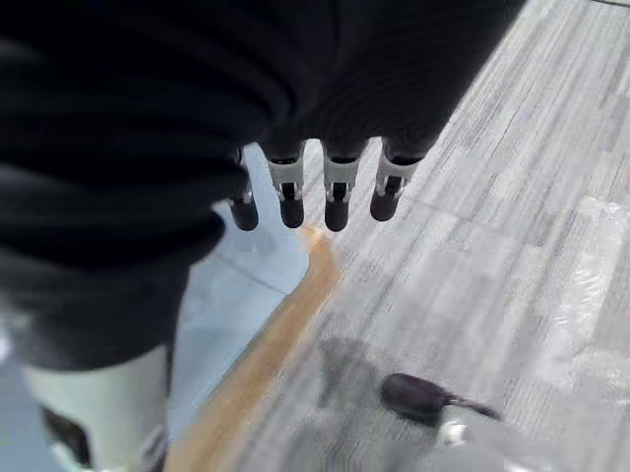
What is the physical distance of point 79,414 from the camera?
9.4 centimetres

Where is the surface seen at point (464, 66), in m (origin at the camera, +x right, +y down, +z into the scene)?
(0.039, -0.045, 0.075)

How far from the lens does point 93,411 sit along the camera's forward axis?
0.310ft

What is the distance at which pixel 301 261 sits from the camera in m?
0.514

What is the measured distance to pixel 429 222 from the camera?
628 millimetres

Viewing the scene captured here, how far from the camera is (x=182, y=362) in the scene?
1.283 feet

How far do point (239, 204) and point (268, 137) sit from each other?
8.3 centimetres

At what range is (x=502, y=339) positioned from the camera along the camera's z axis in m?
0.525

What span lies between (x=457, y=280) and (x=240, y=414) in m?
0.469

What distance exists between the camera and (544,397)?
1.578ft

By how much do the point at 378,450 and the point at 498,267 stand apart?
0.381 m

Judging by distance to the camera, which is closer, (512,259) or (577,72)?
(512,259)

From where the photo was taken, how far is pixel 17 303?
71 mm

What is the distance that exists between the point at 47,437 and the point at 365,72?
1.148 feet

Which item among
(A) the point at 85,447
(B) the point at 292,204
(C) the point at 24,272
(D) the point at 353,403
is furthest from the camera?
(D) the point at 353,403

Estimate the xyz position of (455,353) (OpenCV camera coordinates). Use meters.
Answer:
(0.265, 0.175, 0.534)

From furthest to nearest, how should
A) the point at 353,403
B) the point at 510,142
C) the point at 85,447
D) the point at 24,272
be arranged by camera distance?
the point at 510,142
the point at 353,403
the point at 85,447
the point at 24,272

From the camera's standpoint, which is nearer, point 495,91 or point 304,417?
point 304,417

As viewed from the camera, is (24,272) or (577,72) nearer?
(24,272)

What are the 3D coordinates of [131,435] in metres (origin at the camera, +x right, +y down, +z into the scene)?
(-0.058, 0.063, 0.107)

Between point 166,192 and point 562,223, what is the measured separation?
2.355 ft

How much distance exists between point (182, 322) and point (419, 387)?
37.9 cm

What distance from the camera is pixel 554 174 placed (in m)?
0.605
